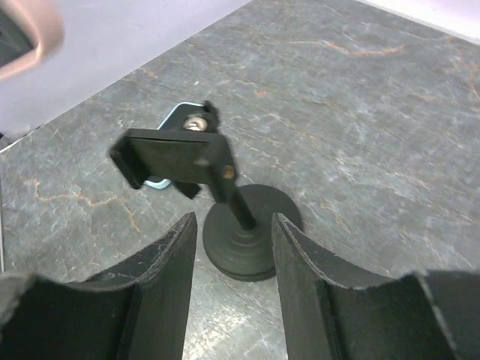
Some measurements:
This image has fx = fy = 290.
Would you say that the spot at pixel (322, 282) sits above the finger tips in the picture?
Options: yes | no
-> no
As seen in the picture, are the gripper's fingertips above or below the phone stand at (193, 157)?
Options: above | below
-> below
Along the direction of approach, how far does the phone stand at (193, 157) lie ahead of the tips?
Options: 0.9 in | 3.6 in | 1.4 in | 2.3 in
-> 1.4 in
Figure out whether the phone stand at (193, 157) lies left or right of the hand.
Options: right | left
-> left
